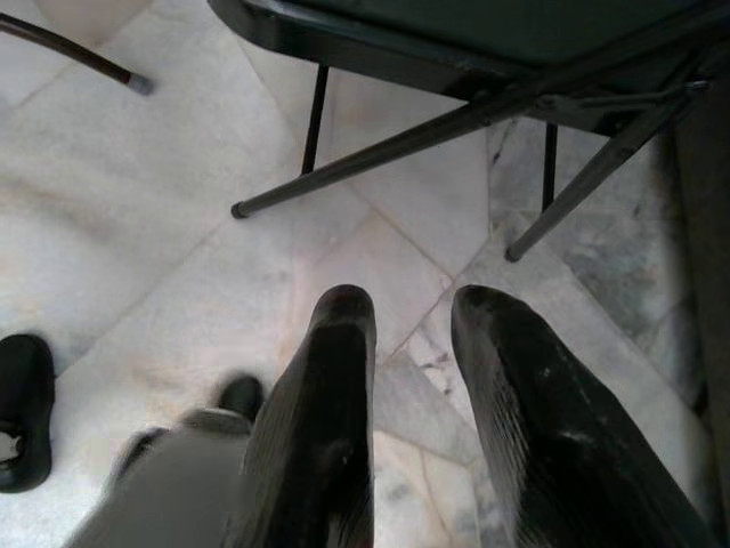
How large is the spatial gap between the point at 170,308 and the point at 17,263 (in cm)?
20.9

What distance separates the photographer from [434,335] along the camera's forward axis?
2.282 ft

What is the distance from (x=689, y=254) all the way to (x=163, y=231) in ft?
2.81

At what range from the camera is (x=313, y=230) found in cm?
68.4

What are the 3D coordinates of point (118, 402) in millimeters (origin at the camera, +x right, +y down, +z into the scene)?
(-331, 177, 611)

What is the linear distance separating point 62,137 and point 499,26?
621 mm

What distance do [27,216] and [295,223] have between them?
0.36m

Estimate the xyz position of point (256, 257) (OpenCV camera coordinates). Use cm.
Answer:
(-16.0, -1.6, 66.5)

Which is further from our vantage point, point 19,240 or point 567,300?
point 567,300

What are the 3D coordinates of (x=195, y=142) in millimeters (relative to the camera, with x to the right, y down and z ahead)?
(-252, -185, 676)

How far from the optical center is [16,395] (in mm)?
559

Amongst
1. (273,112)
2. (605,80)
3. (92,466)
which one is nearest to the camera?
(605,80)

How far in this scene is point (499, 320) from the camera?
0.08 meters

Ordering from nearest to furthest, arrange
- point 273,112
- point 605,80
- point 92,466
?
point 605,80 < point 92,466 < point 273,112

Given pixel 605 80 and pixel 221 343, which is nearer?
pixel 605 80

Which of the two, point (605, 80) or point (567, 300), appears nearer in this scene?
point (605, 80)

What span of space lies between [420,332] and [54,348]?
50.1cm

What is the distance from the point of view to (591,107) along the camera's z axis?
308mm

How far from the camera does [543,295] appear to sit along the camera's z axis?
73.8 centimetres

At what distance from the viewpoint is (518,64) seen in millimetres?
314

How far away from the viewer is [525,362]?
6.7 cm

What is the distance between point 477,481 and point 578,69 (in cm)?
58.5

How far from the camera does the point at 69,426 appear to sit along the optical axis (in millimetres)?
598
